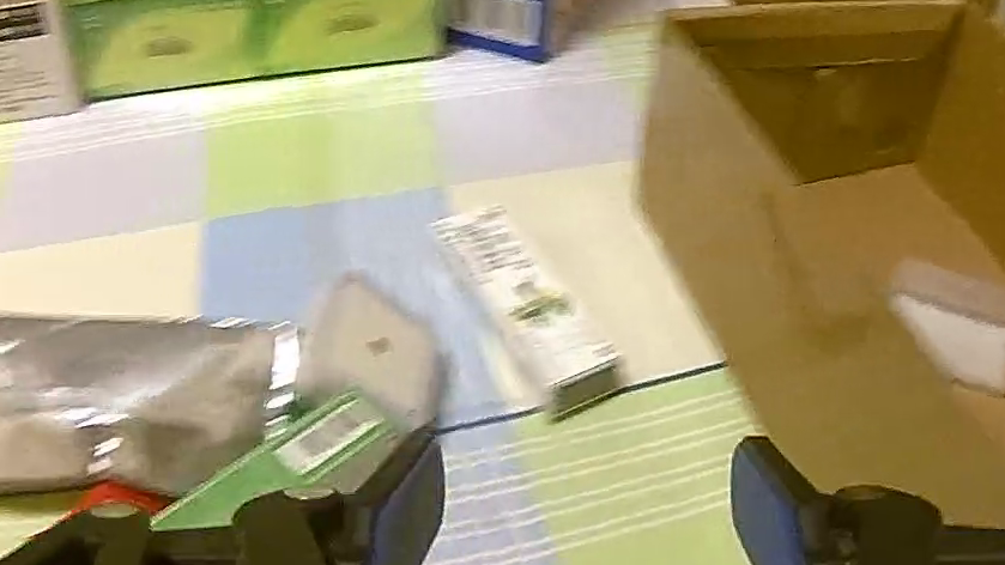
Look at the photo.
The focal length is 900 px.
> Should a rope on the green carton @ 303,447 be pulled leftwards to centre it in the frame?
No.
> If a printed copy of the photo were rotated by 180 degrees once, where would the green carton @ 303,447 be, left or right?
Right.
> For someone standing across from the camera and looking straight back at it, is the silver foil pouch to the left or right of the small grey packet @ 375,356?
Right.
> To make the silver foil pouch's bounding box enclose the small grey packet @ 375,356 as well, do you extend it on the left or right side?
Right.
